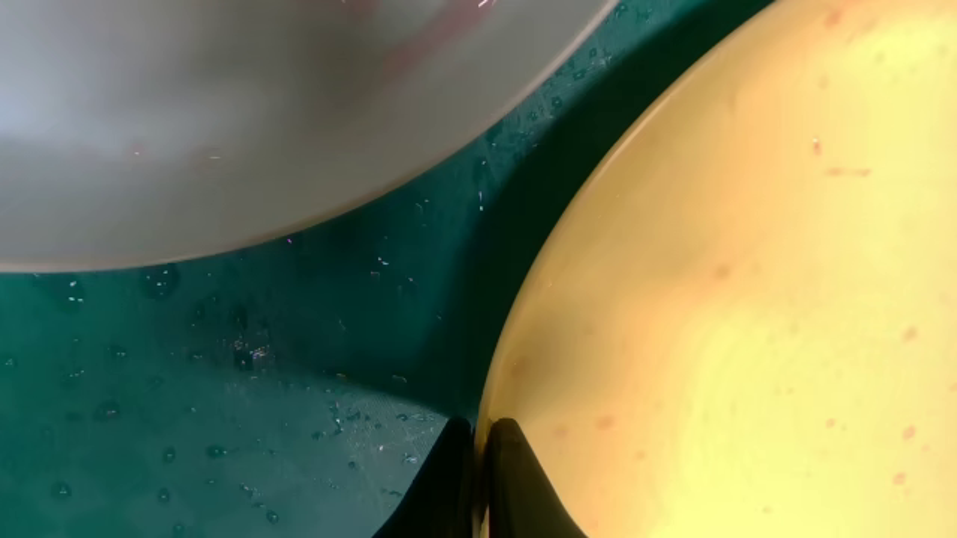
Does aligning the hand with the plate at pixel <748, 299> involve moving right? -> yes
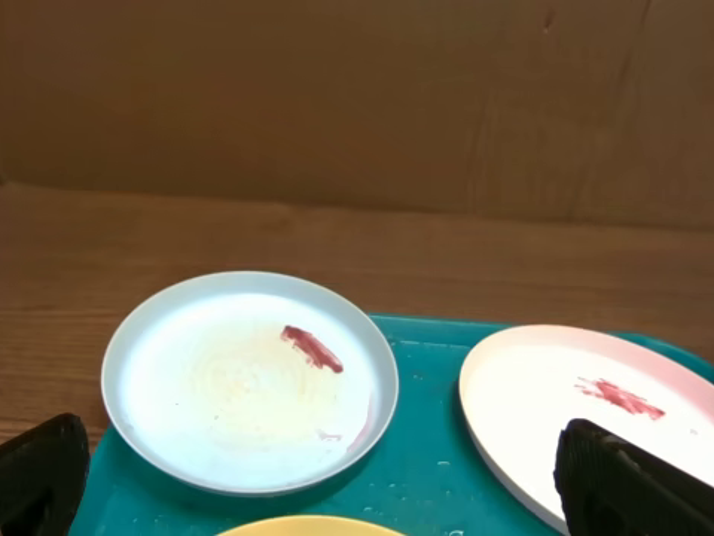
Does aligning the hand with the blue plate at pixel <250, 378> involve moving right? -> no
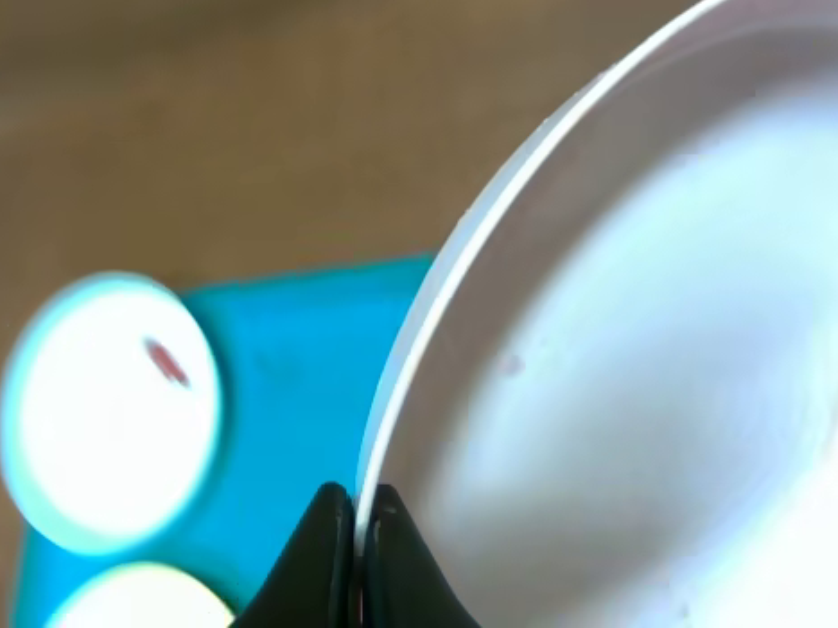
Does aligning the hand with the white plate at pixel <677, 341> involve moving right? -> yes
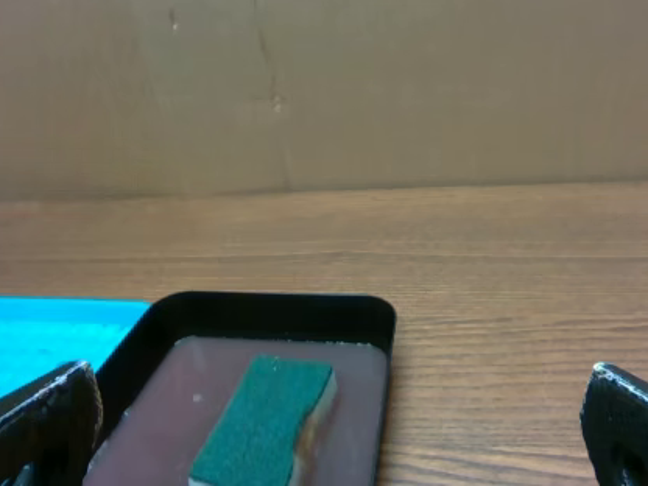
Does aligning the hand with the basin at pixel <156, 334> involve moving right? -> no
